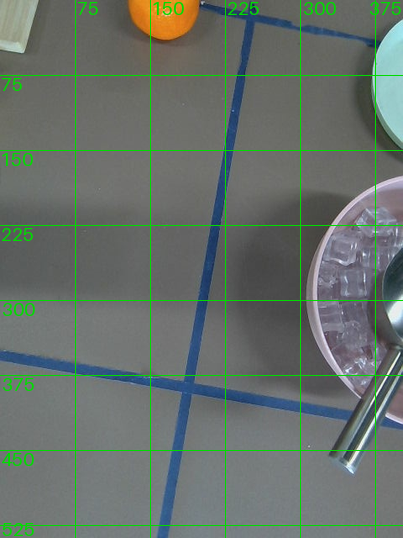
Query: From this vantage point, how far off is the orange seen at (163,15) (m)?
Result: 0.378 m.
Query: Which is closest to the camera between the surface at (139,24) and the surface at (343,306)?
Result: The surface at (343,306).
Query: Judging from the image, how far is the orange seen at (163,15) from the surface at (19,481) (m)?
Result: 0.461 m.
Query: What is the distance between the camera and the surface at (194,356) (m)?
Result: 0.378 m.
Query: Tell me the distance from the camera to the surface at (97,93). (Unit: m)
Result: 0.405 m.
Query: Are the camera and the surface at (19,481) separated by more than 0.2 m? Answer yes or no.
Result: Yes.
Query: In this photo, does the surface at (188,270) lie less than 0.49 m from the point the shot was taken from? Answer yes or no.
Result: Yes.
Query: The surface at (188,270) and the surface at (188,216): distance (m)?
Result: 0.055 m.
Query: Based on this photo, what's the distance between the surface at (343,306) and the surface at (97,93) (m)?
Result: 0.325 m.
